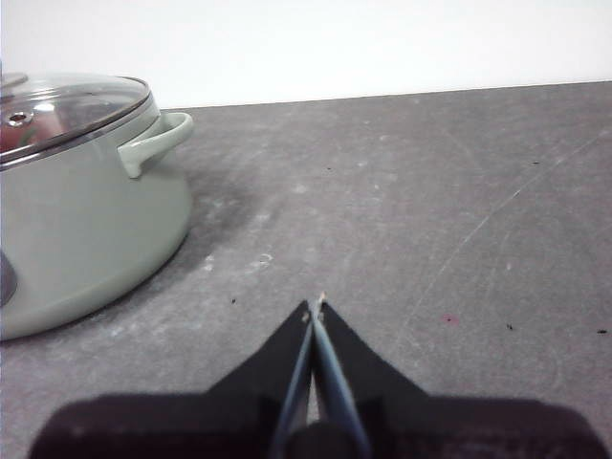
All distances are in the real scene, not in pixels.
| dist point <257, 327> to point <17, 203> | 0.17 m |
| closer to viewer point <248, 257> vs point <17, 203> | Point <17, 203> |
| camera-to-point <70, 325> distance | 0.33 m |
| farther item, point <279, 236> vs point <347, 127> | Point <347, 127> |
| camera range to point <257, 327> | 0.30 m |
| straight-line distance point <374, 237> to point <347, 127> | 0.29 m |
